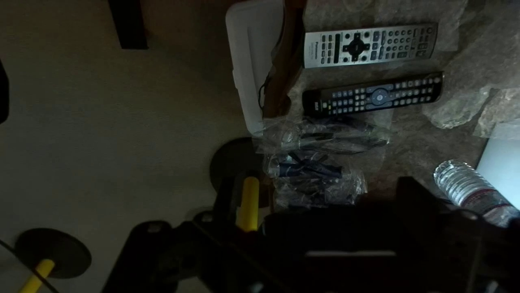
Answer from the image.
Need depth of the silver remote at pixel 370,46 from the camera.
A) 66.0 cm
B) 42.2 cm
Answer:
B
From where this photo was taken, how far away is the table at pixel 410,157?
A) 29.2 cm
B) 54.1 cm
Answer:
B
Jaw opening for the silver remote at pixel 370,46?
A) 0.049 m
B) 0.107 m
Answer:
A
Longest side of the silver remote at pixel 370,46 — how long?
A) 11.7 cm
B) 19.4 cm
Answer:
B
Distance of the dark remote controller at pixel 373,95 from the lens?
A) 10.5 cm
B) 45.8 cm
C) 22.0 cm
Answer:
B
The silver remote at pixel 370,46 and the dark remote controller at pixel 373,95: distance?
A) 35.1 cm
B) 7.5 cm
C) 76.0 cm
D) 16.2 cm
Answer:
B
